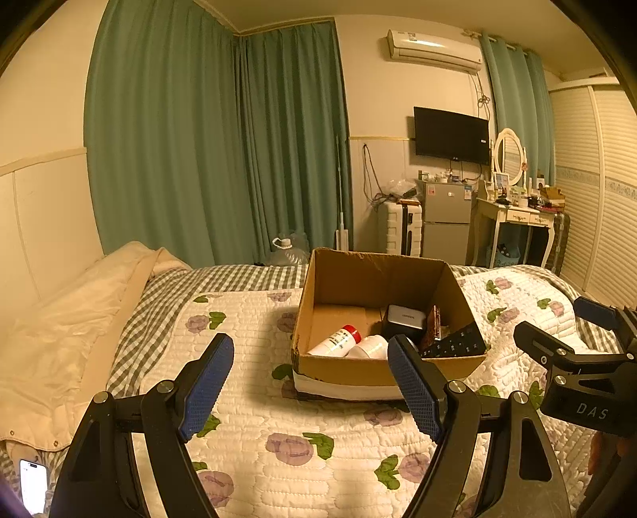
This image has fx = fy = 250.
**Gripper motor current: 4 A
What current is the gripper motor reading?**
4 A

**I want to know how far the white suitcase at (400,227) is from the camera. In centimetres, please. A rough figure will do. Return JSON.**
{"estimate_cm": 164}

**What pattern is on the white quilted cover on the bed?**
purple flowers with green leaves

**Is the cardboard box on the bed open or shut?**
open

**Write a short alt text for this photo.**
Black robot grippers reach toward a box of items on a bed in a bedroom with green curtains.

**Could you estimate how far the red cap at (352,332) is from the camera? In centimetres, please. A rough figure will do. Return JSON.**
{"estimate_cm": 33}

